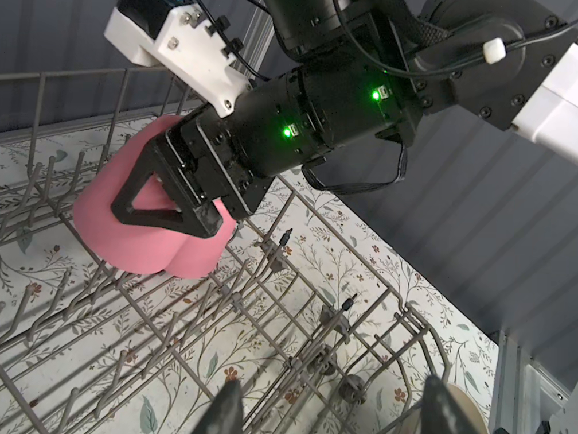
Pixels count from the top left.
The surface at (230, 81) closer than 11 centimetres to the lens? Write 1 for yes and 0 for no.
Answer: 0
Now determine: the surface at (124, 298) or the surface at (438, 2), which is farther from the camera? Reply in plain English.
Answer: Looks like the surface at (124, 298).
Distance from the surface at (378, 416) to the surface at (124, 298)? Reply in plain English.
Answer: 33.3 centimetres or so.
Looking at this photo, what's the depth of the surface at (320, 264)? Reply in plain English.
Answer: The surface at (320, 264) sits about 63.3 centimetres away.
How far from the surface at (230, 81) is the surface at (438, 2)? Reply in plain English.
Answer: Estimated: 13.8 centimetres.
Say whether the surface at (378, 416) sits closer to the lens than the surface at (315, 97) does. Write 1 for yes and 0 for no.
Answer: 0
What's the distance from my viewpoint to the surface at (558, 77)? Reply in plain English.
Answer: Its depth is about 18.4 centimetres.
